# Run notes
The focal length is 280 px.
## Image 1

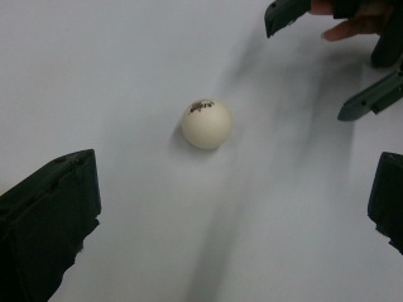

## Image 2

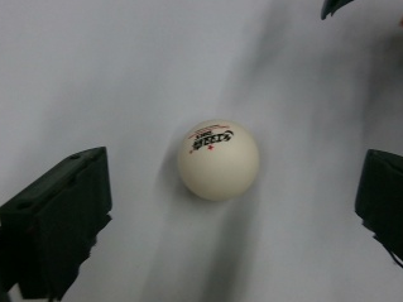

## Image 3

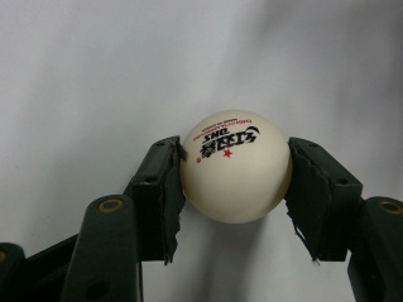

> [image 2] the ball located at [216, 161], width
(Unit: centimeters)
3.8
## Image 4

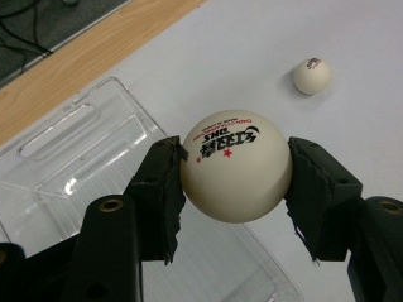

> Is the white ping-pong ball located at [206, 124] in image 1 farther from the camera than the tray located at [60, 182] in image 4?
nope
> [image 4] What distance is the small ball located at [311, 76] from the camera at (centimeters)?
29.4
